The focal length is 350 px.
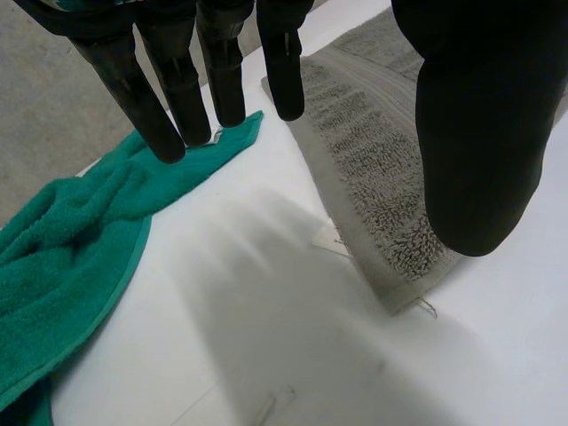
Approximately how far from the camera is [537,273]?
0.161 metres

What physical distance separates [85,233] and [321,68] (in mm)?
299

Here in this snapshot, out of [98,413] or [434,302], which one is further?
[98,413]

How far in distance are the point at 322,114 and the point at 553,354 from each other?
25.3 cm

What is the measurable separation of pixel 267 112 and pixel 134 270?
209 millimetres

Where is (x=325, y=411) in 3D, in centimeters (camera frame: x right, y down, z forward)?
(1.8, 8.6, 15.2)

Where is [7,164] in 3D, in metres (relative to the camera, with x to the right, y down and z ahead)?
(-0.426, -0.079, 0.531)

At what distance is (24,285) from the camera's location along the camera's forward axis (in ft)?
0.924

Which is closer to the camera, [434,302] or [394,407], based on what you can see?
[394,407]

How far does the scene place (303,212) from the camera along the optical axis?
9.85 inches

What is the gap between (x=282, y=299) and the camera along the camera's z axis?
20.4 centimetres

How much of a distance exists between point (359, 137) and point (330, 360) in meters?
0.180

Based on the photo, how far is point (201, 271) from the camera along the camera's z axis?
246 mm

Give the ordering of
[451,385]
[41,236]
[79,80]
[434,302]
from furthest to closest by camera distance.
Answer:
[79,80], [41,236], [434,302], [451,385]

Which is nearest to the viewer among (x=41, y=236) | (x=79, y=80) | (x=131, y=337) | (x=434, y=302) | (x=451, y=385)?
(x=451, y=385)

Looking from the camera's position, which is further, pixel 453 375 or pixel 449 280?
pixel 449 280

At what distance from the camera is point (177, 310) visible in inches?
9.01

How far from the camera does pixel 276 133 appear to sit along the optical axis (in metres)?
0.337

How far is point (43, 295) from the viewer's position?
27.7 centimetres

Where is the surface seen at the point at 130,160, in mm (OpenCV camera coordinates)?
(-154, -56, 348)

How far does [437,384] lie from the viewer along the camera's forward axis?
142 millimetres

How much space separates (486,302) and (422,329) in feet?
0.106
